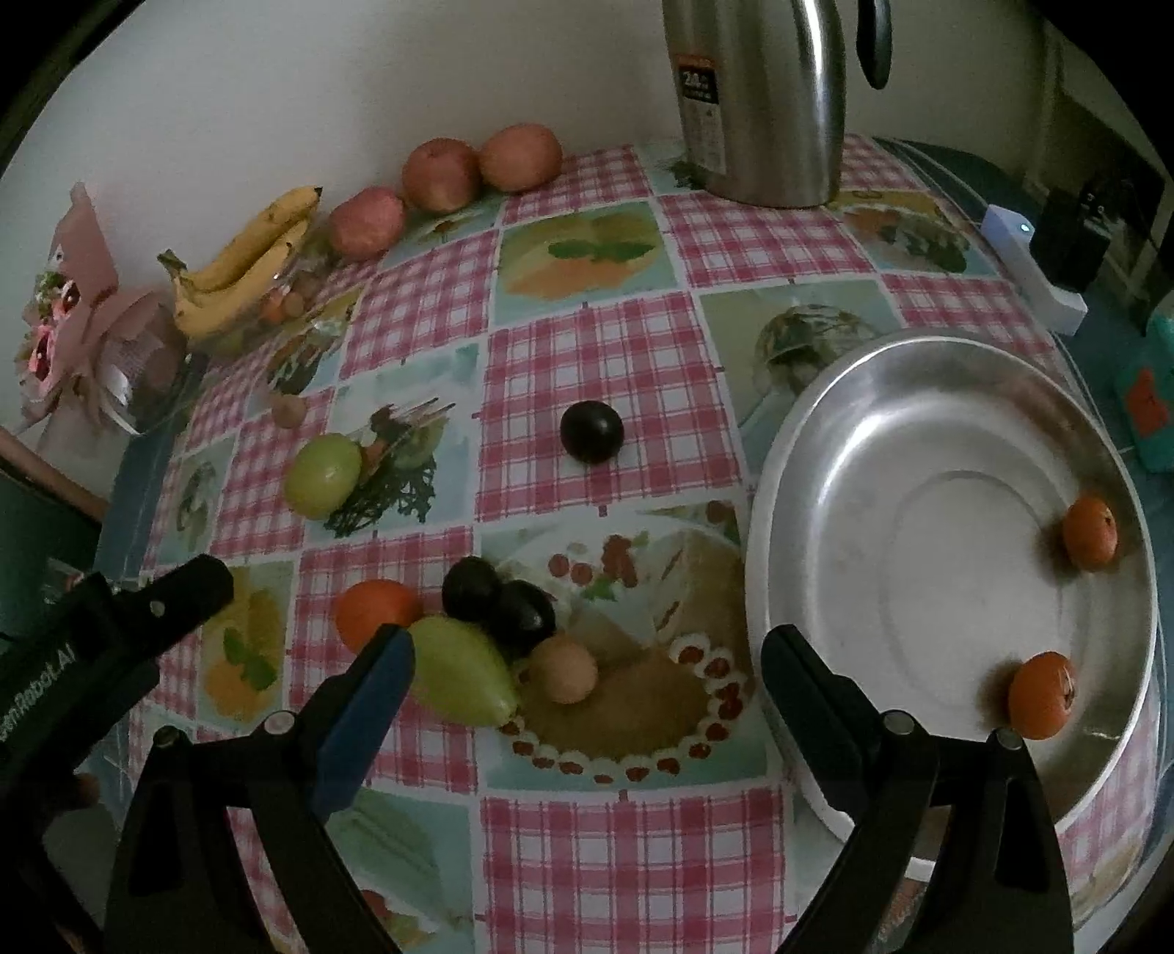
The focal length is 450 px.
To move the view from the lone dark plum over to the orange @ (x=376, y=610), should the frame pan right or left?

Left

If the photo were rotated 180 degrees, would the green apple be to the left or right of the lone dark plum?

Right

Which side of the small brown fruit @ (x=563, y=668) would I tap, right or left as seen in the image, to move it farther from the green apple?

Left

